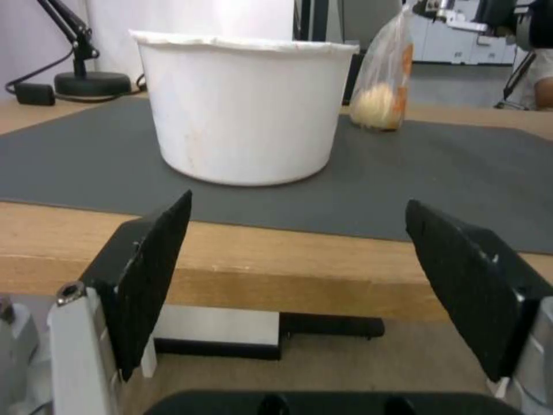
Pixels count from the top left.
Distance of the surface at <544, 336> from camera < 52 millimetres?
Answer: Nope.
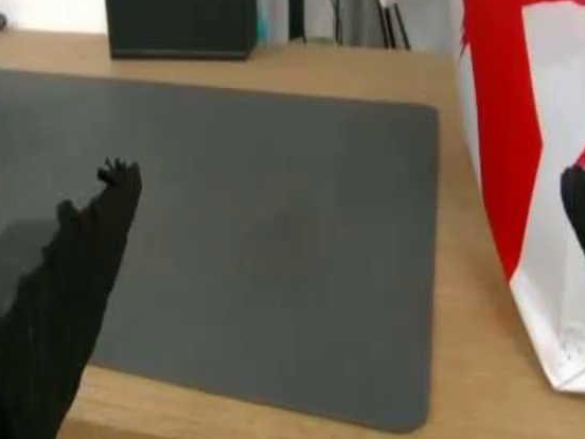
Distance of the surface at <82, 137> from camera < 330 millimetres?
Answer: Nope.
